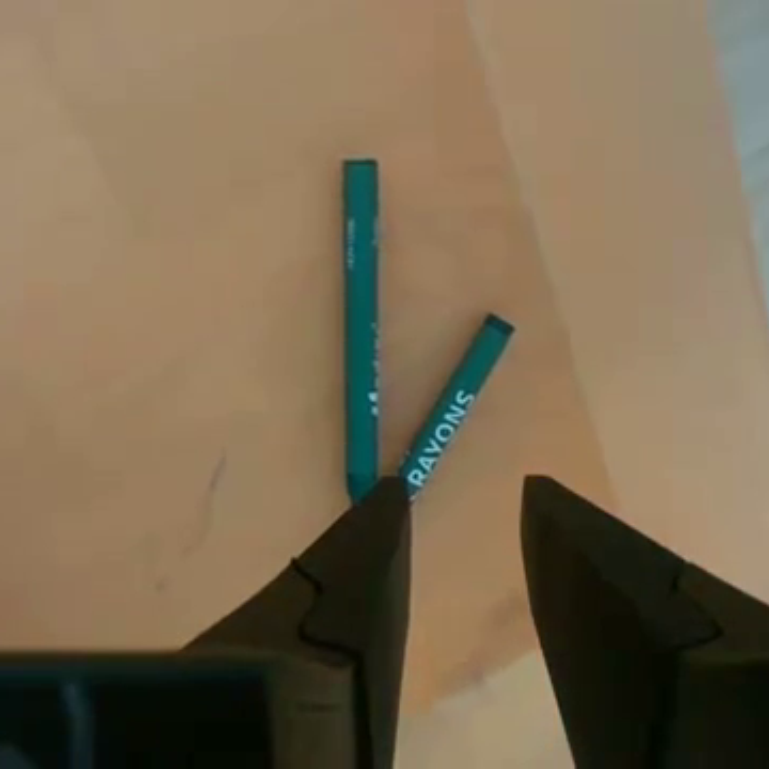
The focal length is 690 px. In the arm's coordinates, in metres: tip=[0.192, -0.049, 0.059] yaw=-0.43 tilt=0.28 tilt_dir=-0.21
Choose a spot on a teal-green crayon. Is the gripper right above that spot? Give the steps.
Teal-green crayon: at (453, 404)
Spot straight below the gripper: (375, 397)
Offset right in the picture: about 0.019 m
Offset up in the picture: about -0.003 m
Picture right, in the arm's axes = (cos(yaw), sin(yaw)) = (cos(-0.43), sin(-0.43)) = (0.909, -0.417)
Picture up, in the arm's axes = (-sin(yaw), cos(yaw)) = (0.417, 0.909)
Move = offset right * picture right + offset up * picture up = 0.019 * (0.909, -0.417) + (-0.003) * (0.417, 0.909) = (0.016, -0.011) m
Goal = tip + move = (0.192, -0.049) + (0.016, -0.011) = (0.208, -0.060) m
Distance to move = sqrt(0.016^2 + (-0.011)^2) = 0.019 m
Lined up (within 0.02 m)? 0.019 < 0.02, so yes
